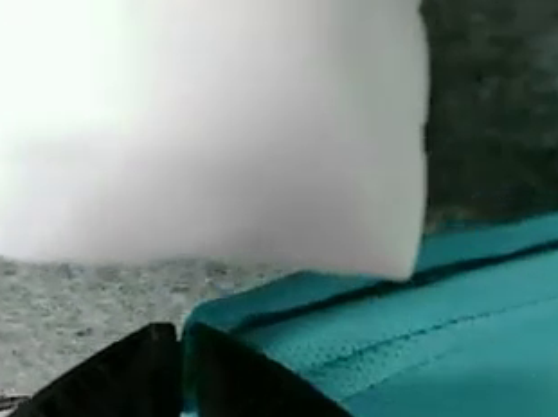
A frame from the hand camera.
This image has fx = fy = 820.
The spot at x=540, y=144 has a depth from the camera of 13.5 cm.
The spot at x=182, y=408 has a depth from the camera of 13.0 cm.
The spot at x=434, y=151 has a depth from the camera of 13.4 cm.
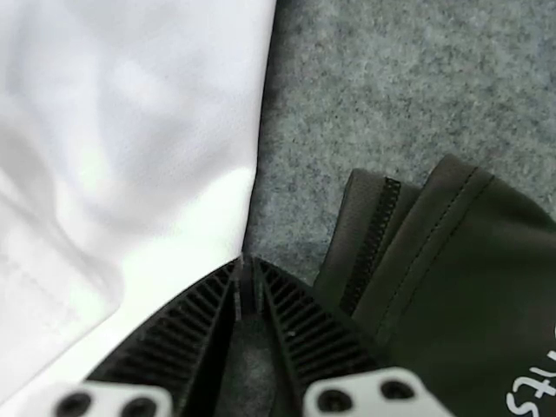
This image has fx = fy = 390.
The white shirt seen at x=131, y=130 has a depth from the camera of 12.9 cm.
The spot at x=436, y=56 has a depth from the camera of 15.1 cm.
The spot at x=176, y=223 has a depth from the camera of 13.6 cm.
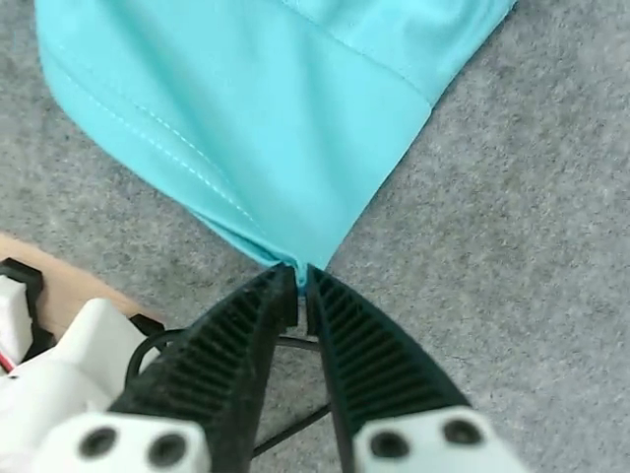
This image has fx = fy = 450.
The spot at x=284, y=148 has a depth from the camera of 18.1 cm.
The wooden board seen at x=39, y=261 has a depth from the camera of 17.8 cm.
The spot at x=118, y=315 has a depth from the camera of 15.7 cm.
